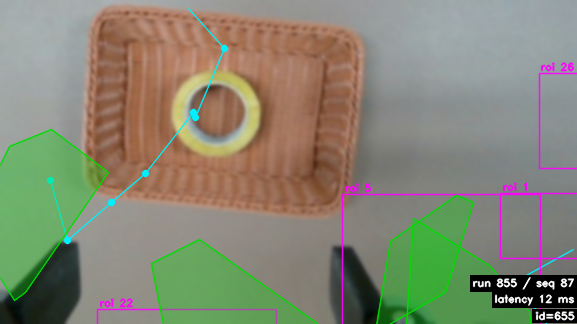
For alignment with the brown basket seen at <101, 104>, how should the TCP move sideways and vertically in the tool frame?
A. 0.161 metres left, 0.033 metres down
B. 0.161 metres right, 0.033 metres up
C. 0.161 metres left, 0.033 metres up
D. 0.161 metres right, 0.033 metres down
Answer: C
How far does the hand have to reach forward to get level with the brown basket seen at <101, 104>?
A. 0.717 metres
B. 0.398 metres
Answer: B
